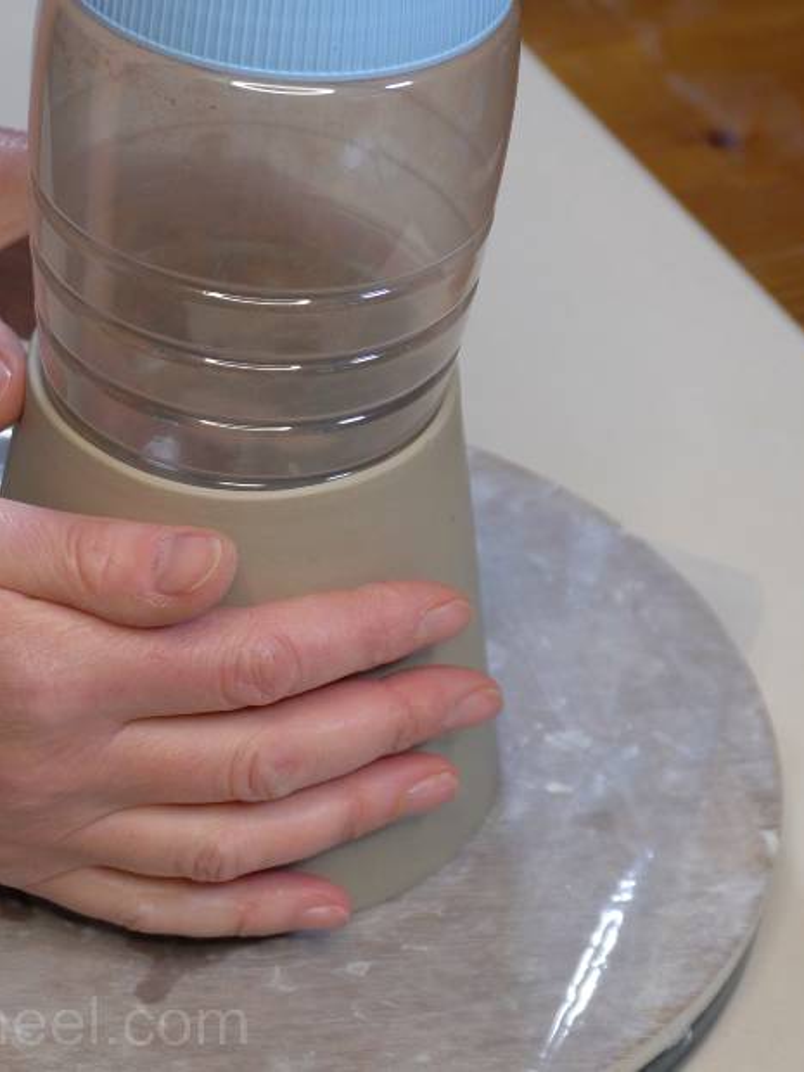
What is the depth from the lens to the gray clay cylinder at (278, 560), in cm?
65.1
